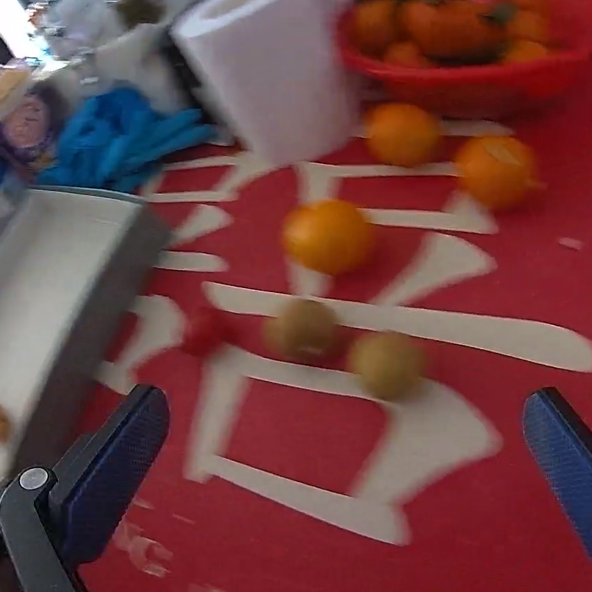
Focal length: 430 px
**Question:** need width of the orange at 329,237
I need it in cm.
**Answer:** 4.1

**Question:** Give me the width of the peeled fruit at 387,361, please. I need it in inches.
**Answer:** 1.1

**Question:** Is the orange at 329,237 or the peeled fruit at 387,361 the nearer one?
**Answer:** peeled fruit

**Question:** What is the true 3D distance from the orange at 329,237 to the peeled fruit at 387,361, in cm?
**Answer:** 5.9

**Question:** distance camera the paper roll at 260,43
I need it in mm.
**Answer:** 187

